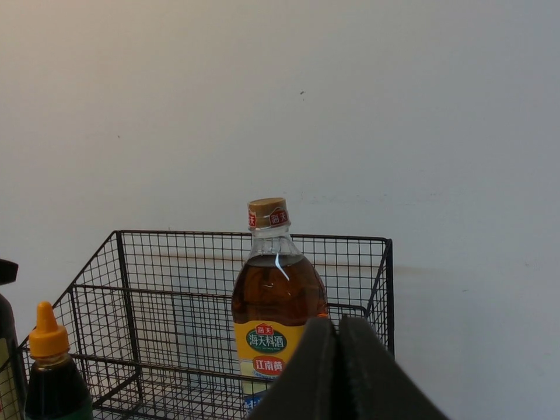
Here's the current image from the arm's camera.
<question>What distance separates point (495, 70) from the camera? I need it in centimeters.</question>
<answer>That's 53.0 cm.</answer>
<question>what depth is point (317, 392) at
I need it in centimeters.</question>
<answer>8.3 cm or so.</answer>
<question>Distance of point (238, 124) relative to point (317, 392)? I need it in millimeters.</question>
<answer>Straight line: 594 mm.</answer>
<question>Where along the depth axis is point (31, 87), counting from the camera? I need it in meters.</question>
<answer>It's roughly 0.776 m from the lens.</answer>
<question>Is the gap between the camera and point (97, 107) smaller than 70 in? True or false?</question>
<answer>True.</answer>
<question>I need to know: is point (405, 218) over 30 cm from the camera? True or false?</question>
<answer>True.</answer>
